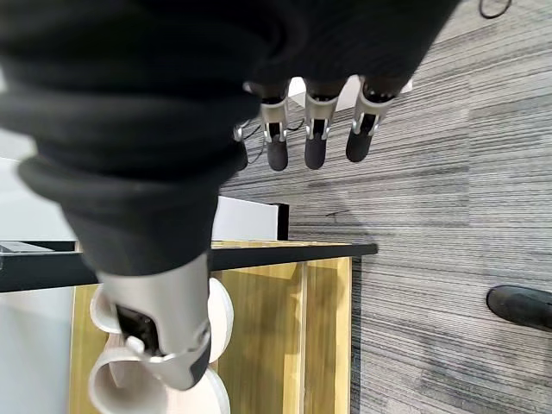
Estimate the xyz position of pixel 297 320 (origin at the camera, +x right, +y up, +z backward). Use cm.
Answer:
(5.7, -16.4, -44.3)

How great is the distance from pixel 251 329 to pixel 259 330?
0.059 feet

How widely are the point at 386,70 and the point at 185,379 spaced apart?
4.24 inches

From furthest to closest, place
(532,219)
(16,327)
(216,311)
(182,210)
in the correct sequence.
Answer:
(532,219)
(16,327)
(216,311)
(182,210)

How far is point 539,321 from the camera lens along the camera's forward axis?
44.9 cm

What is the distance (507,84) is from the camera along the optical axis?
0.523 metres

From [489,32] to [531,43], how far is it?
0.080 metres

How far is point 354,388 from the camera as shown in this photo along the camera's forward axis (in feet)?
2.217

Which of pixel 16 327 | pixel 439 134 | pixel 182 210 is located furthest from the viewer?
pixel 439 134

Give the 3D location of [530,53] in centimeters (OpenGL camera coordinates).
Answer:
(50.5, 31.2, -50.1)

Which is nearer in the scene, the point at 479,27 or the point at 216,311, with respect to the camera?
the point at 216,311

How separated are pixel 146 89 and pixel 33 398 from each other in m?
0.513

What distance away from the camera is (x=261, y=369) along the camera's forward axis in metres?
0.483

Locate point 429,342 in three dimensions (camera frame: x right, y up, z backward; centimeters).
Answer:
(35.6, -26.2, -58.2)

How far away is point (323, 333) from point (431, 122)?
526 mm

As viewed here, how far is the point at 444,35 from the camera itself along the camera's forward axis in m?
0.594

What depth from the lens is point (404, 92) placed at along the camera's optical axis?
63.9 cm

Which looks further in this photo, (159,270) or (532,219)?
(532,219)

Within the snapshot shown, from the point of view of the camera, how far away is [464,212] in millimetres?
557

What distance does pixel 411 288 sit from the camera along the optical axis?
0.610 meters

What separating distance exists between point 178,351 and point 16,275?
16.0 cm

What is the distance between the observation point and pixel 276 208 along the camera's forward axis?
2.577 ft

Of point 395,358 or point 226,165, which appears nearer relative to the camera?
point 226,165
